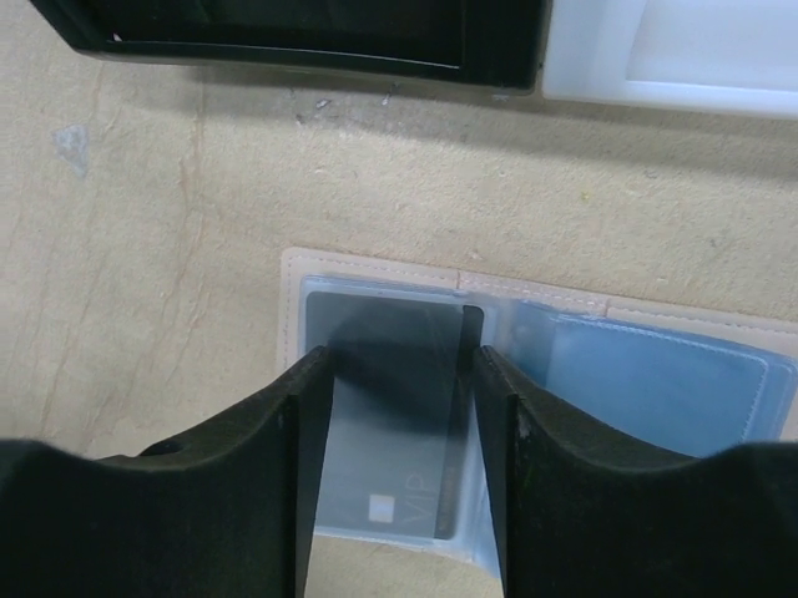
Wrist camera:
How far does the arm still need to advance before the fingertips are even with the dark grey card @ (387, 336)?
The dark grey card @ (387, 336): 0.8 cm.
